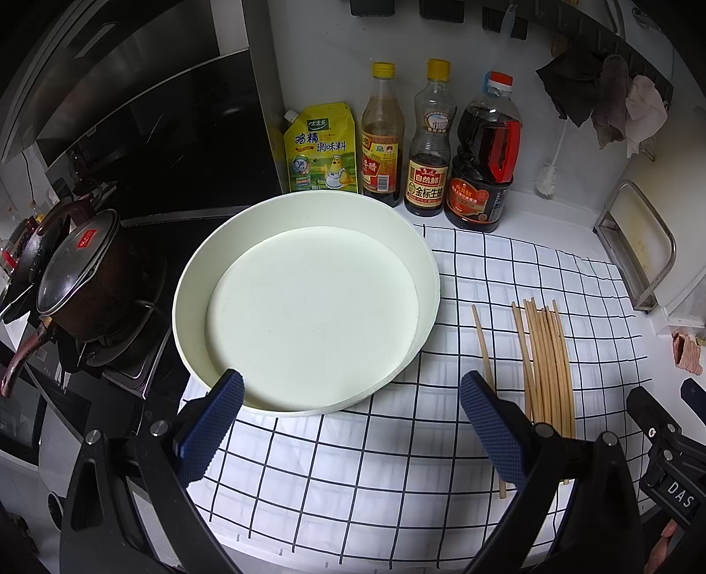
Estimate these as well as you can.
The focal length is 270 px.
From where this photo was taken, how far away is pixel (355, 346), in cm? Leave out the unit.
27.6
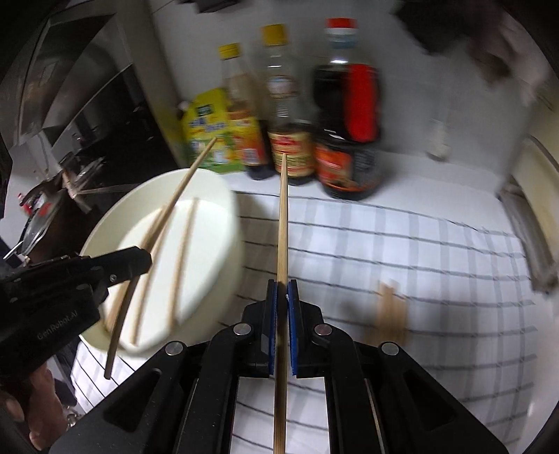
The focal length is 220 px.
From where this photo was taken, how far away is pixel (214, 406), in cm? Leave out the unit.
4.3
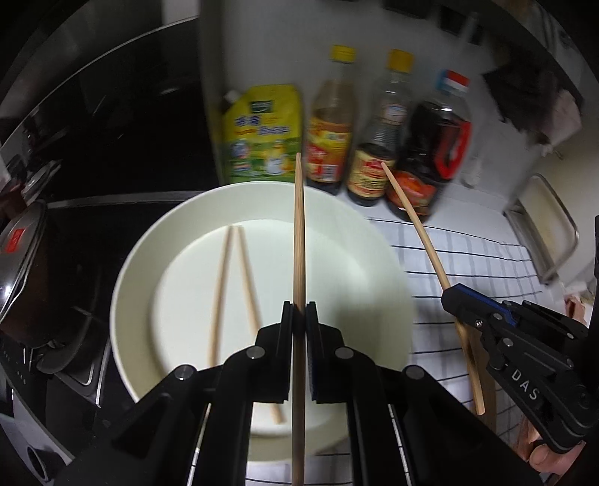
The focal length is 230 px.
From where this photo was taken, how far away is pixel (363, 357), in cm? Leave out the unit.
7.5
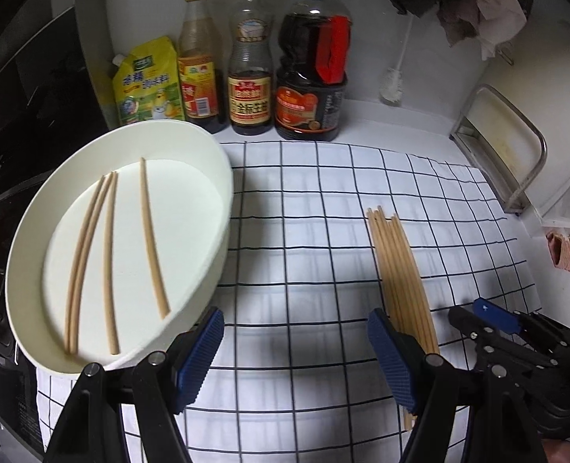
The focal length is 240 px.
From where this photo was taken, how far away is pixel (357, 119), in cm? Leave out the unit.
40.3
